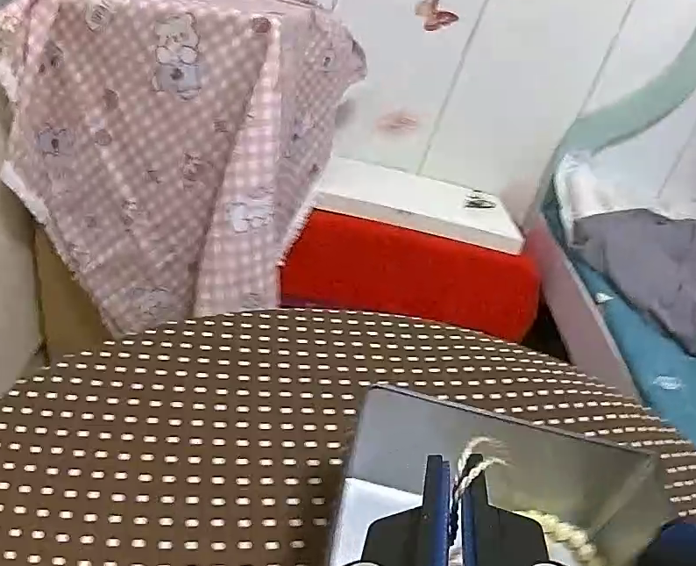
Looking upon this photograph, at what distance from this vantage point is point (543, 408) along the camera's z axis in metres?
0.324

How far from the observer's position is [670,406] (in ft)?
2.719

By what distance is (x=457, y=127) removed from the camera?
1.505m

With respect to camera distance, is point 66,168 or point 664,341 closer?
point 66,168

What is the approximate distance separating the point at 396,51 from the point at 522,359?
1247 mm

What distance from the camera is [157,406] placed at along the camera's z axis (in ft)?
0.876

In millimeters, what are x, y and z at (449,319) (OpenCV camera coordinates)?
(270, 97, 1434)

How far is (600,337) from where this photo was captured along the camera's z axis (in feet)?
3.494

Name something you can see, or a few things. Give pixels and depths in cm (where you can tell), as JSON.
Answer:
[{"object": "twisted chain", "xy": [473, 466]}, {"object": "metal box", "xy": [614, 488], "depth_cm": 22.4}]

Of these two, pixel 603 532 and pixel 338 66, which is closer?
pixel 603 532

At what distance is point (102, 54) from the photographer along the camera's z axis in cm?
75.3

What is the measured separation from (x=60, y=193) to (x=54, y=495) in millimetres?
798

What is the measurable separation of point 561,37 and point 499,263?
2.236ft

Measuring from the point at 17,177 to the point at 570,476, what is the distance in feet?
3.078

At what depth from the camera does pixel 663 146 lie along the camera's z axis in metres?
1.451

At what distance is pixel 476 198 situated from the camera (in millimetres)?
1508

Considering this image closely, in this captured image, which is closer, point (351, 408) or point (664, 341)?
point (351, 408)

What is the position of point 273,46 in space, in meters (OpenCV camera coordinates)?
(-0.121, -0.345, 0.745)
